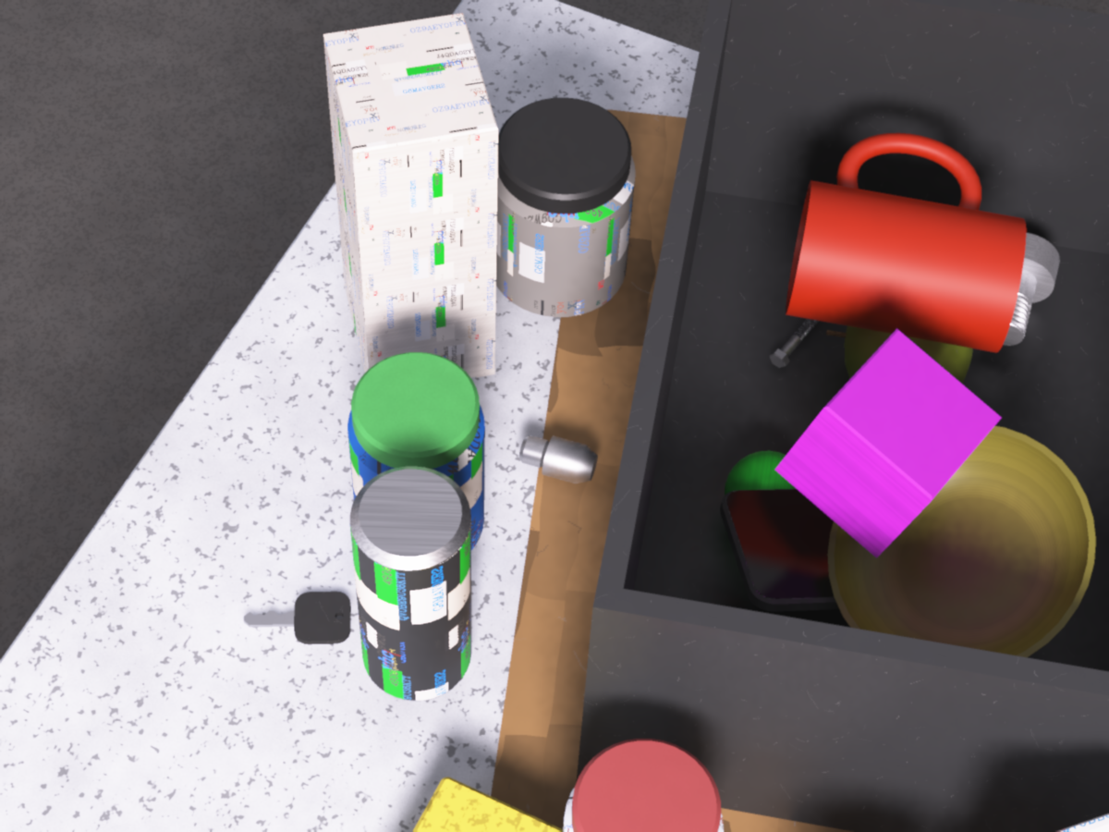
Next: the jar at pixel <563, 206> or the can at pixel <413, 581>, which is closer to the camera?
The can
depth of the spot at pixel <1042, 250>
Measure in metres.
1.133 m
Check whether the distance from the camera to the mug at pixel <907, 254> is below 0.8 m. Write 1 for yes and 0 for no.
0
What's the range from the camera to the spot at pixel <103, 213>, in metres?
2.041 m
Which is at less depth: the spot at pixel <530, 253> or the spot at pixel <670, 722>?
The spot at pixel <670, 722>
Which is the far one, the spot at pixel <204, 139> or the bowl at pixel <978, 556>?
The spot at pixel <204, 139>
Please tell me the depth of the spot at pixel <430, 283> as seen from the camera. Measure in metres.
1.047 m
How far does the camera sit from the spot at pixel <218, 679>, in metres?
1.020 m
